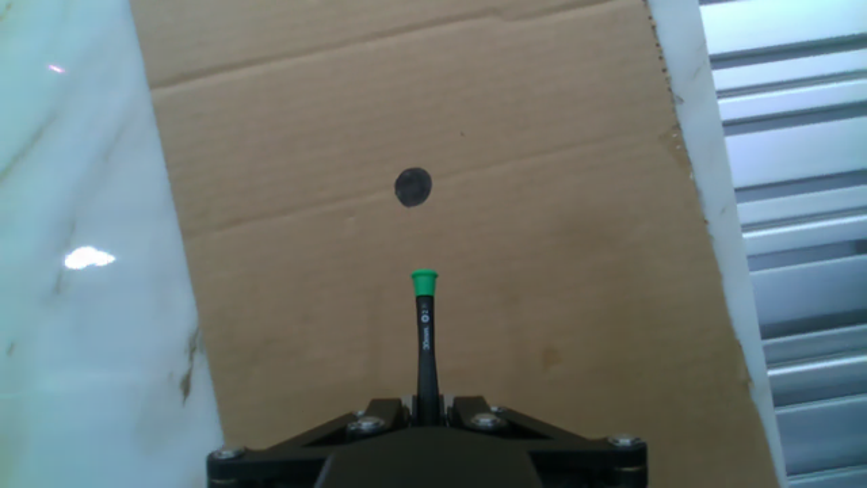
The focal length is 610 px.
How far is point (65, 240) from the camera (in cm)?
35.2
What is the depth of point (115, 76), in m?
0.36
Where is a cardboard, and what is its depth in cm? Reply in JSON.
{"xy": [320, 95], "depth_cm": 35.1}
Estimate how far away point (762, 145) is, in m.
0.36
